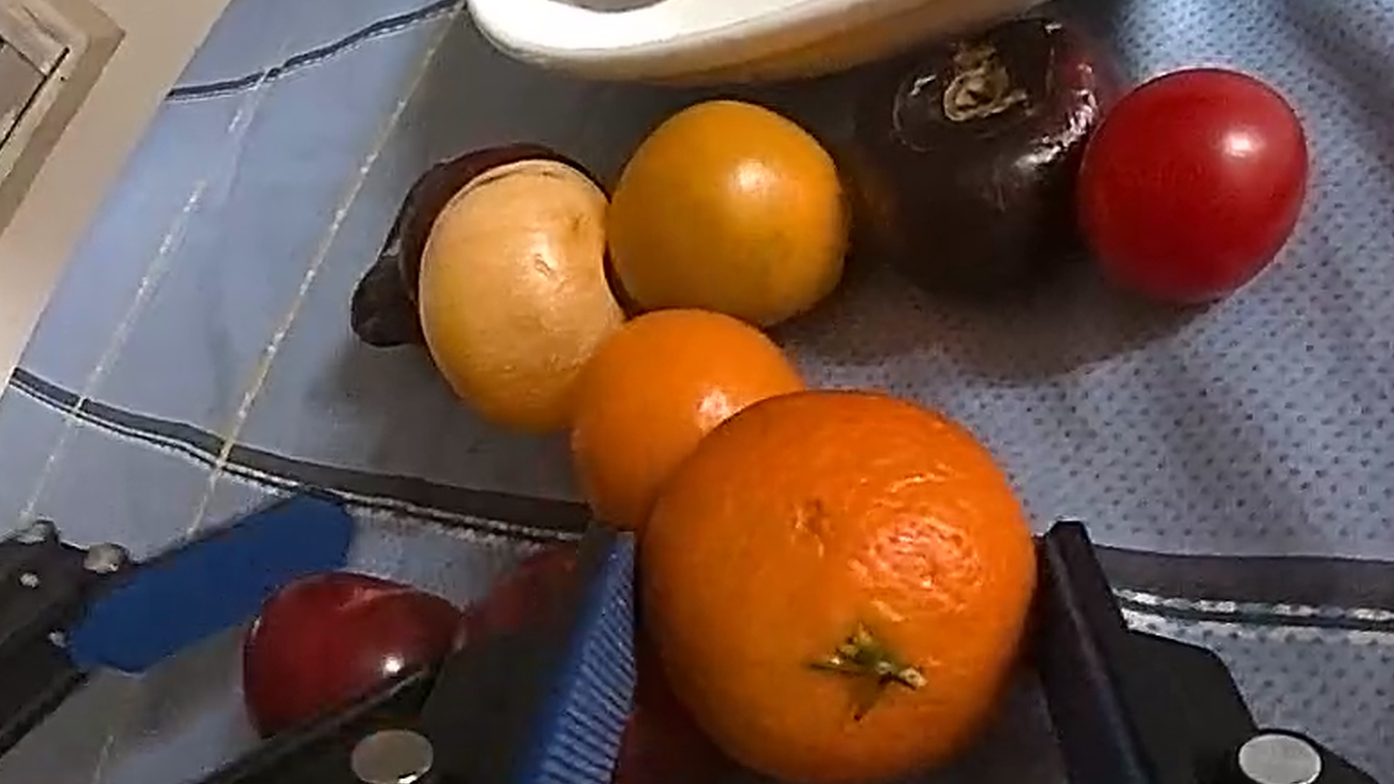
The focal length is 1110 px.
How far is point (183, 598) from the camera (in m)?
0.165
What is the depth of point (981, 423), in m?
0.151
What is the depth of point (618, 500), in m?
0.140
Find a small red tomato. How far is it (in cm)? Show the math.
Location: (1189, 183)
Edge pixels: (1092, 134), (1291, 234)
Size in the image = sqrt((1291 - 1092)^2 + (234 - 134)^2) = 223 px
Actual size: about 2.8 cm
Depth = focal length * actual size / size in the image = 1110 * 2.8 / 223 = 13.9 cm
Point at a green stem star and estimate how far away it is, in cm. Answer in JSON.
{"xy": [868, 663], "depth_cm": 10.3}
